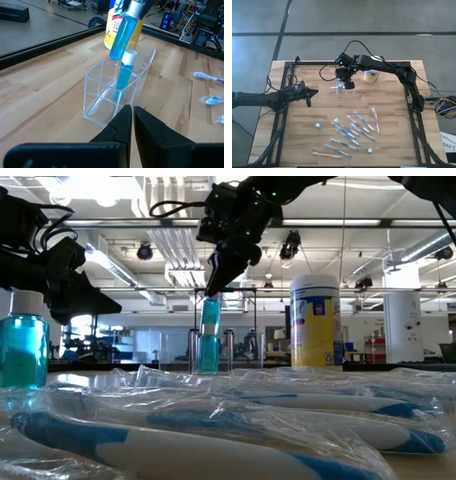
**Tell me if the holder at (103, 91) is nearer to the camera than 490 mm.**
yes

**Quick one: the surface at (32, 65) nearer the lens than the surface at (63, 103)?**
no

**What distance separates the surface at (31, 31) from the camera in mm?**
That's 2563 mm.

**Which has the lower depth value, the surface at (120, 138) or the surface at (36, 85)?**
It's the surface at (120, 138).

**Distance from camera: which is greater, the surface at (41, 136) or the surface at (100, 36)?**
It would be the surface at (100, 36).

